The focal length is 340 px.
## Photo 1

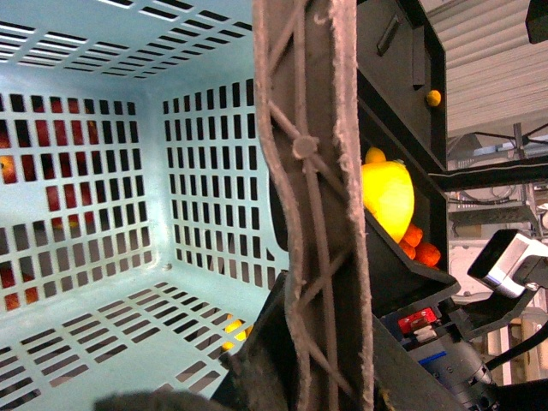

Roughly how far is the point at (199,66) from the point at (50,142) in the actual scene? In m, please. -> 0.140 m.
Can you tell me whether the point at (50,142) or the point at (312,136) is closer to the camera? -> The point at (312,136).
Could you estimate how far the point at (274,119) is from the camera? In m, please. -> 0.070 m.
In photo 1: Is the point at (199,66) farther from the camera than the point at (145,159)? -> No.
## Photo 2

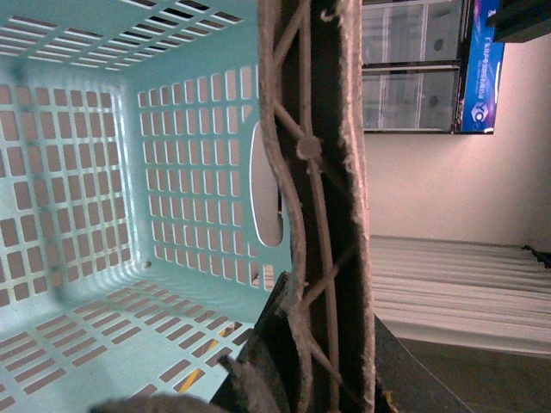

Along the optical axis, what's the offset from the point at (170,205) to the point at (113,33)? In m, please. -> -0.107 m.
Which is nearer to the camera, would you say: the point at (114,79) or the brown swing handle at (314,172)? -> The brown swing handle at (314,172).
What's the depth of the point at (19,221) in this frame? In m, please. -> 0.276 m.
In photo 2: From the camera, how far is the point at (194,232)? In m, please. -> 0.341 m.
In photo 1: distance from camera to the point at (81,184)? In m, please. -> 0.305 m.
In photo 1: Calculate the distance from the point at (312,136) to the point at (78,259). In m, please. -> 0.309 m.
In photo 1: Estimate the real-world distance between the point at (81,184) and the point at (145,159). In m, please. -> 0.065 m.
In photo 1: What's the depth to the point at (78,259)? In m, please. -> 0.310 m.
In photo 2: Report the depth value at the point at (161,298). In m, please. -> 0.333 m.
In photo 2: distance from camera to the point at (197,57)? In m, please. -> 0.281 m.
